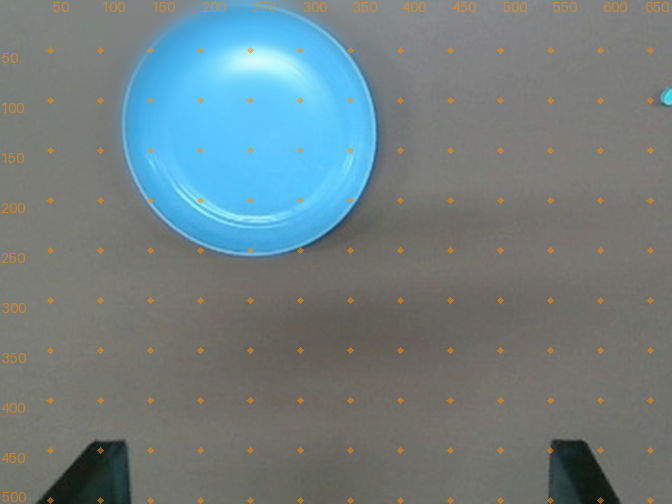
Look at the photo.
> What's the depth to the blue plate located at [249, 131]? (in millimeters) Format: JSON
{"answer_mm": 570}
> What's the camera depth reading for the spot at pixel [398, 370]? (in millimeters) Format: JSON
{"answer_mm": 625}
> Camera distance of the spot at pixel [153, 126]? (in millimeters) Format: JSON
{"answer_mm": 568}
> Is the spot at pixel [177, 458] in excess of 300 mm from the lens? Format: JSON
{"answer": true}
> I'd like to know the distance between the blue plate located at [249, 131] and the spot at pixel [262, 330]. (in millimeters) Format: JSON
{"answer_mm": 171}
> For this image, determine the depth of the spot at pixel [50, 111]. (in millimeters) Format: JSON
{"answer_mm": 586}
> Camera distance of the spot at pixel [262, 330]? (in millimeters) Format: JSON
{"answer_mm": 624}
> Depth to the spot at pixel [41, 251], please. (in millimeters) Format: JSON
{"answer_mm": 619}
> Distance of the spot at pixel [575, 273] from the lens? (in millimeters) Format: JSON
{"answer_mm": 592}
